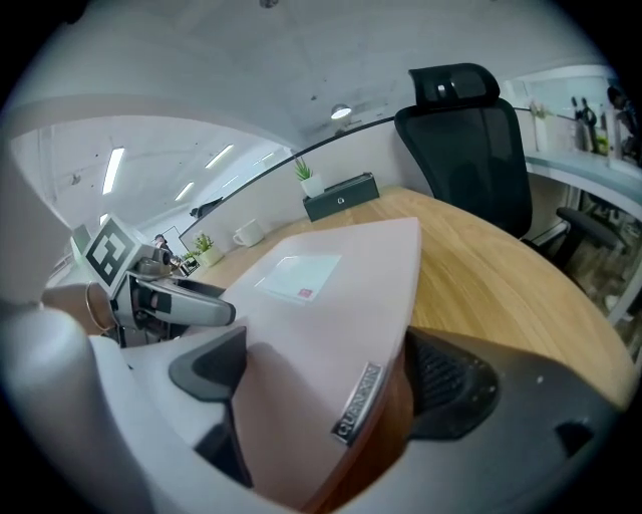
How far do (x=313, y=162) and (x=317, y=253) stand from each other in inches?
20.69

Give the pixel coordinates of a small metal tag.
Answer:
(358, 404)

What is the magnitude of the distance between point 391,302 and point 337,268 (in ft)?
0.162

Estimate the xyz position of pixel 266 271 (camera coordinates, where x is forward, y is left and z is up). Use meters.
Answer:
(0.155, 0.058, -0.020)

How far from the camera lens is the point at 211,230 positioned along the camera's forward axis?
28.77 inches

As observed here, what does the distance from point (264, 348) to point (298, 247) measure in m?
0.111

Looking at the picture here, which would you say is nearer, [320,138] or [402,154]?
[402,154]

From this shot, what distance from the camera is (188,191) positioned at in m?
4.140

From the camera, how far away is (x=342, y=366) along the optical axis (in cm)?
6.1

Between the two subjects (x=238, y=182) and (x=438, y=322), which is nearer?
(x=438, y=322)

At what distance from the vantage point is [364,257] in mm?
113

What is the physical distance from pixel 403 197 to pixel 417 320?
366 millimetres

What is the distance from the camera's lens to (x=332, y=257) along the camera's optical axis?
0.128 m

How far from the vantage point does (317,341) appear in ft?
0.255

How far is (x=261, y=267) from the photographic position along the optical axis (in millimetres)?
169

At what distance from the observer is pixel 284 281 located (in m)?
0.131

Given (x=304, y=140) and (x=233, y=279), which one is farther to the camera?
(x=304, y=140)

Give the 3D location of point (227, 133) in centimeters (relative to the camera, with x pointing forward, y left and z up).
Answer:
(327.8, 270.2, 347.0)
